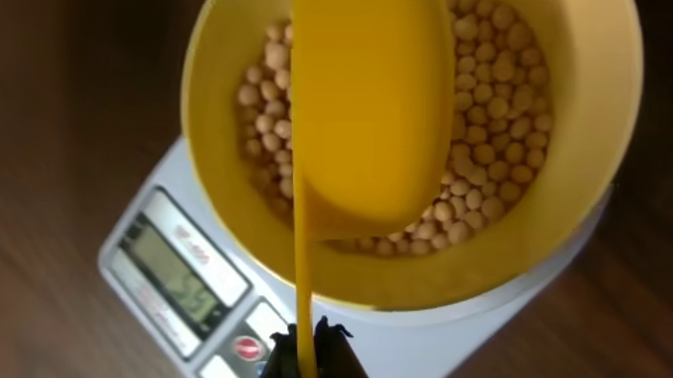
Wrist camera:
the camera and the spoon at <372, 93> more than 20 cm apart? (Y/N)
N
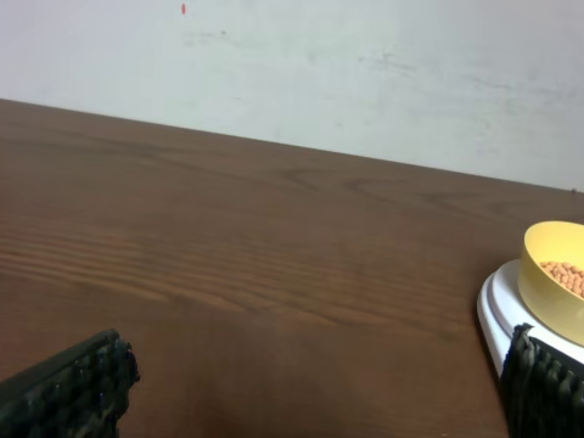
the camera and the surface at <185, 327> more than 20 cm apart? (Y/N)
Y
